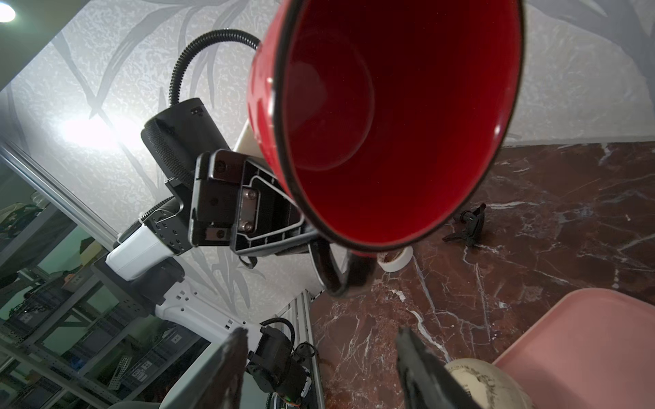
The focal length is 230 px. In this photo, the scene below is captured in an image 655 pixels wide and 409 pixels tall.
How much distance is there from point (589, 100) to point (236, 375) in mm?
711

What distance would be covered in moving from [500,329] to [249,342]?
1.375 ft

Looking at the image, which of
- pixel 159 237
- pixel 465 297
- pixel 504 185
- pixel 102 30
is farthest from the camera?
pixel 102 30

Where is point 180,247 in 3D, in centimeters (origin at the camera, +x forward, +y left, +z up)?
(28.5, 17.0, -4.8)

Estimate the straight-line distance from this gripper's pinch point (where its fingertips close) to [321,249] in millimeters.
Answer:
42

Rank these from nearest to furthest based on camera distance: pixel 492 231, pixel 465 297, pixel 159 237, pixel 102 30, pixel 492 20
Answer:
pixel 492 20 → pixel 159 237 → pixel 465 297 → pixel 492 231 → pixel 102 30

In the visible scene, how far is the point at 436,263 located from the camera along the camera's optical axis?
49.9cm

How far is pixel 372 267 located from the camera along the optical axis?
0.099 meters

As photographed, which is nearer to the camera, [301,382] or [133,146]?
[301,382]

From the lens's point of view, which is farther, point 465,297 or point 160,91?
point 160,91

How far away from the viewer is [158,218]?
0.267 meters

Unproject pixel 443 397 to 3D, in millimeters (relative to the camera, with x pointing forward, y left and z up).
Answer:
(60, -33, -47)

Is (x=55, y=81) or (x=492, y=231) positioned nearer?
(x=492, y=231)

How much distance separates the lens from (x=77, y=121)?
0.613 metres

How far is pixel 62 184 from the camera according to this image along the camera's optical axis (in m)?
0.638

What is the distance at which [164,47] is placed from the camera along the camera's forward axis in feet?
1.988

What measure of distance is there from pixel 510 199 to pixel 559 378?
0.330 metres

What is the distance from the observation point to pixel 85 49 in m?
0.581

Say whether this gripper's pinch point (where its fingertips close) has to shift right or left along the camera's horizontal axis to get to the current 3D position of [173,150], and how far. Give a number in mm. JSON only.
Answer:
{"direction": "left", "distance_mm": 131}

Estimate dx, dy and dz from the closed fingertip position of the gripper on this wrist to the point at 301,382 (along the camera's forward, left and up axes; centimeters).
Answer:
(37.8, 3.4, -28.8)

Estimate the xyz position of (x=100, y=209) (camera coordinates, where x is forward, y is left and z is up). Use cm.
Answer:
(66.7, 63.2, -0.8)

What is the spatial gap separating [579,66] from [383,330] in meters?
0.595

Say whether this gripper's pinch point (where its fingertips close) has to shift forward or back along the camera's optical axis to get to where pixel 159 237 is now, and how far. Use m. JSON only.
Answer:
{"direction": "forward", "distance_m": 0.187}

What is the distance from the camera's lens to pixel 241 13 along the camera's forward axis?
615 mm

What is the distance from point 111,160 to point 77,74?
0.684 ft

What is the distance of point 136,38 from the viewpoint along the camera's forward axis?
59.2 cm

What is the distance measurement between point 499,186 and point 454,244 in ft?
0.580
